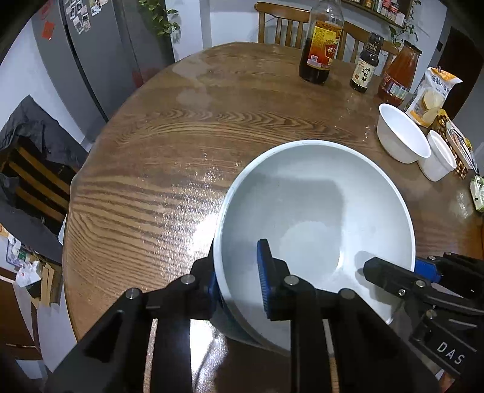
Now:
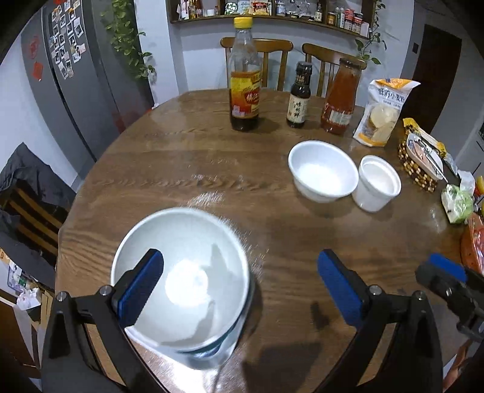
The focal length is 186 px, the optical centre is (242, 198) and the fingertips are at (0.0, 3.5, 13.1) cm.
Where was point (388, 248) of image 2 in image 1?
[442, 217]
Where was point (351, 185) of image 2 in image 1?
[427, 151]
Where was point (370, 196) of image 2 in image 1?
[438, 165]
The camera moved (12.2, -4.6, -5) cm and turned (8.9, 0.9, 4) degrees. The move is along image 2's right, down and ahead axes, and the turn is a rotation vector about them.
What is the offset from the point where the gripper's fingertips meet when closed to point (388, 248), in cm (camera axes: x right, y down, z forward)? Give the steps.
Match in image 1: (442, 217)
Lens distortion: too large to triangulate
Estimated depth: about 22.6 cm
Right of the camera: about 23.7 cm
Down from the camera: about 8.2 cm
From the fingertips = (right, down, depth) - fingertips = (23.7, 8.2, 22.6) - (0.0, 3.5, 13.1) = (23.7, 4.7, 9.5) cm
Would the fingertips close on that exact spot? no
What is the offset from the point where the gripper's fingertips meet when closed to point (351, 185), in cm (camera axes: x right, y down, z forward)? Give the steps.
Match in image 1: (427, 151)
Lens distortion: too large to triangulate
Estimated depth: about 24.8 cm
Right of the camera: about 16.5 cm
Down from the camera: about -2.0 cm
From the fingertips = (right, down, depth) - fingertips = (16.5, -2.0, 24.8) - (0.0, 3.5, 13.1) = (16.5, -5.5, 11.7) cm
Would the fingertips close on that exact spot? no
